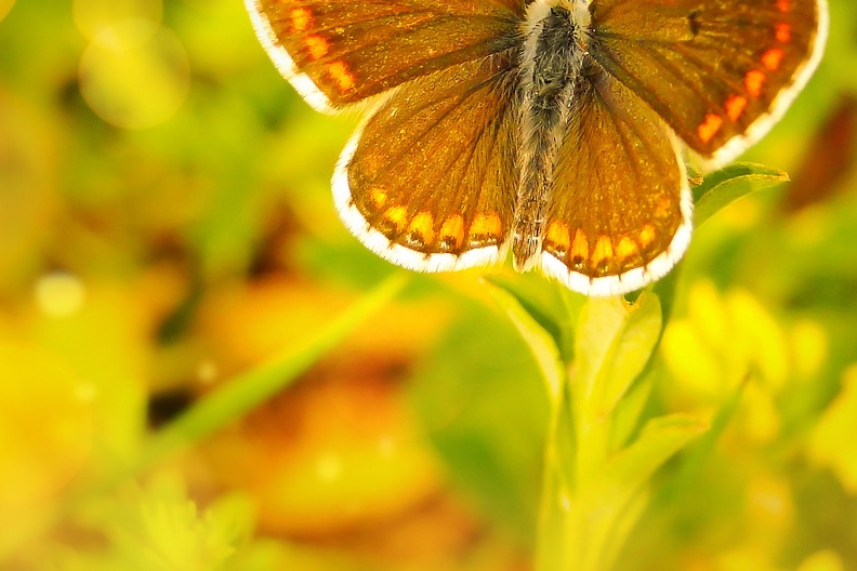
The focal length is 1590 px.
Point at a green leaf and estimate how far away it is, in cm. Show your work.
Pixel: (264, 377)
Edge pixels: (131, 472), (406, 281)
Size in pixels = sqrt((406 - 131)^2 + (472 - 281)^2) = 335 px
Physical size ≈ 1.9 cm
Depth = focal length * physical size / size in pixels = 1590 * 1.9 / 335 = 9.0 cm
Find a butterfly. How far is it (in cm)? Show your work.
Pixel: (522, 95)
Edge pixels: (264, 45), (763, 133)
Size in pixels = sqrt((763 - 264)^2 + (133 - 45)^2) = 507 px
Physical size ≈ 2.4 cm
Depth = focal length * physical size / size in pixels = 1590 * 2.4 / 507 = 7.5 cm
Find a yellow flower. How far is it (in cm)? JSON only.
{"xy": [739, 354], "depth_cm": 8.3}
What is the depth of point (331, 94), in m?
0.07
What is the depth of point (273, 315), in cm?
9.7
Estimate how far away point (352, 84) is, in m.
0.07
